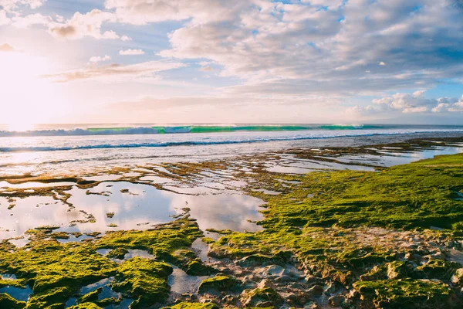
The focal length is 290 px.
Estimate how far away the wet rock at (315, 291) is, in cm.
453.1
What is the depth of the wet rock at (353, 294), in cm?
434.4
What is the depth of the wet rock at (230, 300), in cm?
435.5
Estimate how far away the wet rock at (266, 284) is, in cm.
466.0
